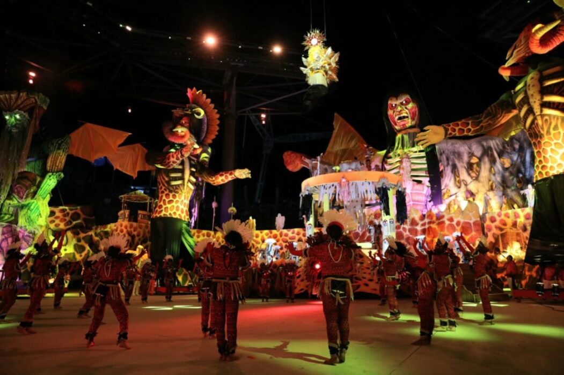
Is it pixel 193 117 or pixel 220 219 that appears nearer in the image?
pixel 193 117

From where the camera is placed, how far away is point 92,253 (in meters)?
17.2

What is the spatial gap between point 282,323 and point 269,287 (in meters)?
6.37

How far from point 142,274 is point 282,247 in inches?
310

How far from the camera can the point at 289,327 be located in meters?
6.68

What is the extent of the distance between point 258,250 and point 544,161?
12.6 m

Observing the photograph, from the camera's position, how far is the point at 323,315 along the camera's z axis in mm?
8484

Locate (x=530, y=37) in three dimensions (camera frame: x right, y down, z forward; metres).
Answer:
(6.84, -4.12, 10.38)

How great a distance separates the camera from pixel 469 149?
1762 centimetres

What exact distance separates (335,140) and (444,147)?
583cm

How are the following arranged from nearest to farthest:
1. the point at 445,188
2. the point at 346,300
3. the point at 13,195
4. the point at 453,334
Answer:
the point at 346,300 → the point at 453,334 → the point at 13,195 → the point at 445,188

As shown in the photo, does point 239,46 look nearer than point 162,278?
No

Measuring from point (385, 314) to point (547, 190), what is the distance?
5697mm

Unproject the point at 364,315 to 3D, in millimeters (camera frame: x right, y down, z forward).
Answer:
(1828, 2843, 8352)

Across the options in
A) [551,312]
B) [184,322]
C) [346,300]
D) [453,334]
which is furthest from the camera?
[551,312]

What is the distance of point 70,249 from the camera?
17.4 meters

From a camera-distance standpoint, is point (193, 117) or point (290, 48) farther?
point (290, 48)

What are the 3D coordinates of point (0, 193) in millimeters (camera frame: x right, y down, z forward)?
(-10211, 205, 13711)

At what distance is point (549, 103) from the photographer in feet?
33.5

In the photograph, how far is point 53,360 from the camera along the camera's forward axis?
4.21 metres

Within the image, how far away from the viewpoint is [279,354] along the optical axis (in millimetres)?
4520

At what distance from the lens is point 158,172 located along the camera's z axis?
614 inches

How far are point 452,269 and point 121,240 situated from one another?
581 cm
